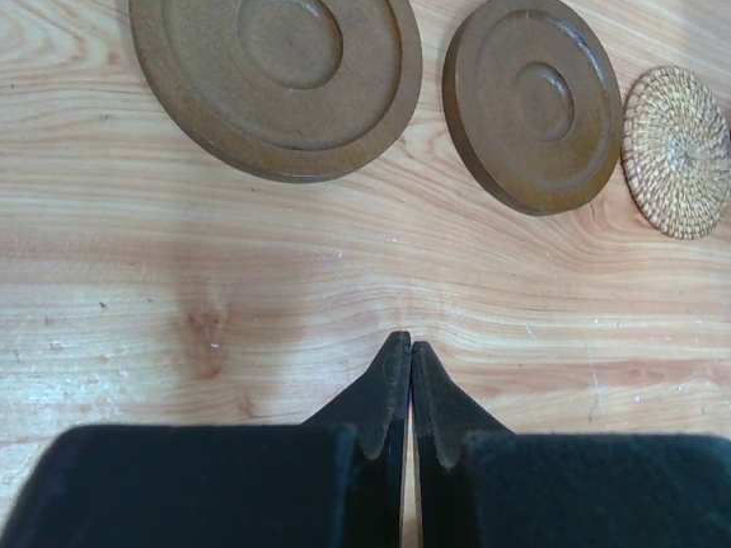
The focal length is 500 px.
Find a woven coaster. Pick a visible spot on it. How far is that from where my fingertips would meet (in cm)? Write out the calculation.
Where the fingertips would meet: at (409, 348), depth ≈ 14.9 cm
Woven coaster: at (675, 153), depth ≈ 30.0 cm
Ahead = object depth - fingertip depth = 30.0 - 14.9 = 15.1 cm
Right of the fingertips ≈ 16.1 cm
Down from the fingertips ≈ -10.0 cm
Distance = sqrt(ahead^2 + right^2 + down^2) = sqrt(15.1^2 + 16.1^2 + (-10.0)^2) = 24.2 cm
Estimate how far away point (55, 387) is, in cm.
15.6
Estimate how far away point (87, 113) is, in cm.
16.2
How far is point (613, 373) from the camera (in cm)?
27.6
